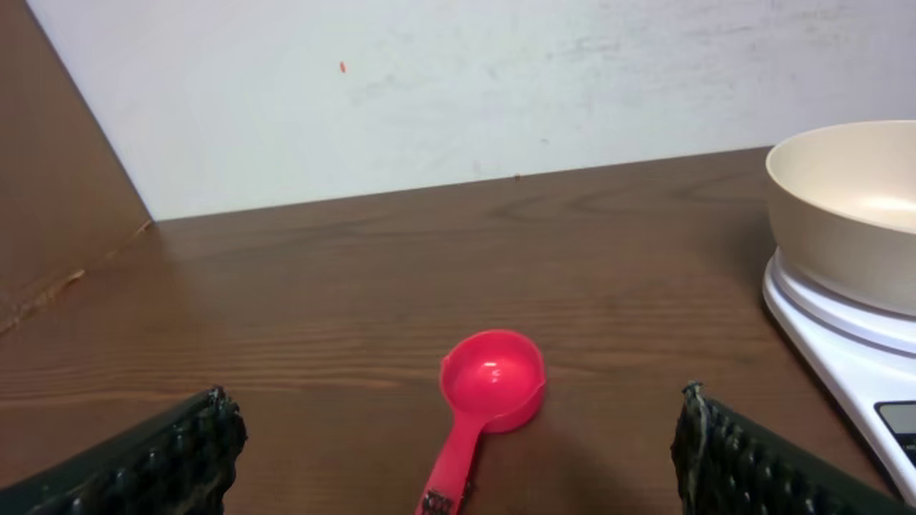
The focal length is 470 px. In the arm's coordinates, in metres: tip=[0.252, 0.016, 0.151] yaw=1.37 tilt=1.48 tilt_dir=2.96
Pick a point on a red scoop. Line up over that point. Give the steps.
Red scoop: pixel (491, 378)
Spot straight below the gripper: below the image
Gap right in the image ≈ -0.004 m
Gap up in the image ≈ 0.157 m
Image right, in the arm's axes = (cos(yaw), sin(yaw)) = (cos(1.37), sin(1.37)) = (0.199, 0.980)
Image up, in the arm's axes = (-sin(yaw), cos(yaw)) = (-0.980, 0.199)
Move = gap right × image right + gap up × image up = -0.004 × (0.199, 0.980) + 0.157 × (-0.980, 0.199) = (-0.155, 0.027) m
Goal = tip + move = (0.252, 0.016) + (-0.155, 0.027) = (0.097, 0.043) m
Length of the move = √((-0.155)² + 0.027²) = 0.157 m
Lined up before moving (within 0.02 m)? 0.157 ≥ 0.02, so no
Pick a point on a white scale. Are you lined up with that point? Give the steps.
White scale: pixel (853, 338)
Spot straight below the gripper: below the image
Gap right in the image ≈ 0.207 m
Gap up in the image ≈ 0.139 m
Image right, in the arm's axes = (cos(yaw), sin(yaw)) = (cos(1.37), sin(1.37)) = (0.199, 0.980)
Image up, in the arm's axes = (-sin(yaw), cos(yaw)) = (-0.980, 0.199)
Move = gap right × image right + gap up × image up = 0.207 × (0.199, 0.980) + 0.139 × (-0.980, 0.199) = (-0.095, 0.231) m
Goal = tip + move = (0.252, 0.016) + (-0.095, 0.231) = (0.157, 0.247) m
Length of the move = √((-0.095)² + 0.231²) = 0.250 m
Lined up (within 0.02 m)? 0.250 ≥ 0.02, so no
